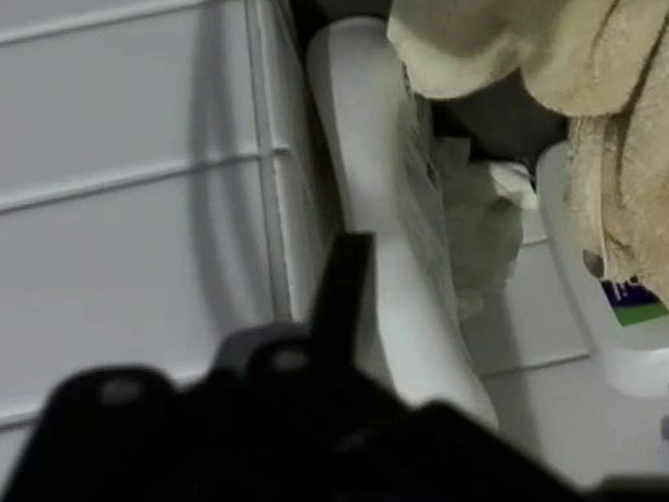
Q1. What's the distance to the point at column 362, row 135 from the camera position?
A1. That's 368 mm.

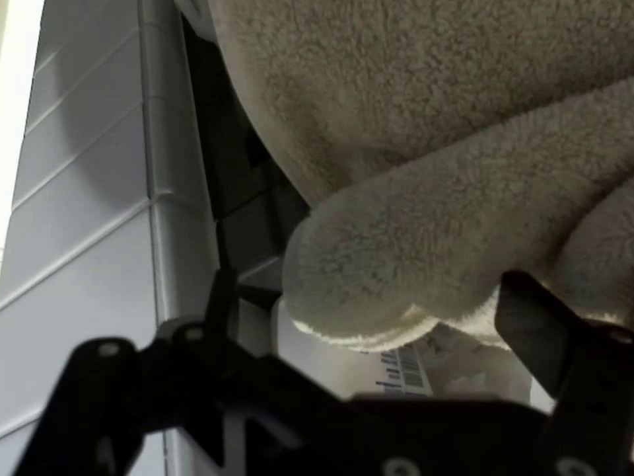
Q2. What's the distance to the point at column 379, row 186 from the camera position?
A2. That's 142 mm.

